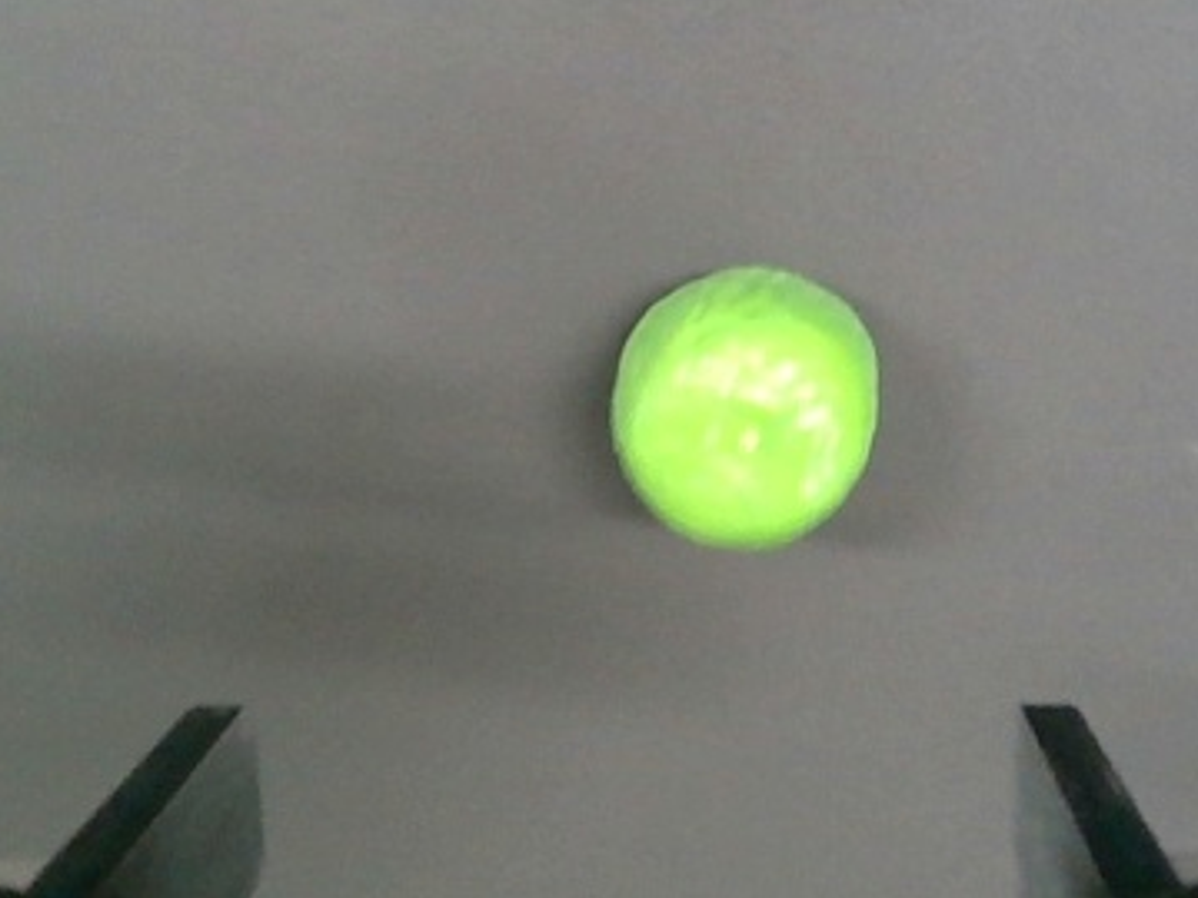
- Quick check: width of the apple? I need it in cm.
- Best guess: 7.1cm.
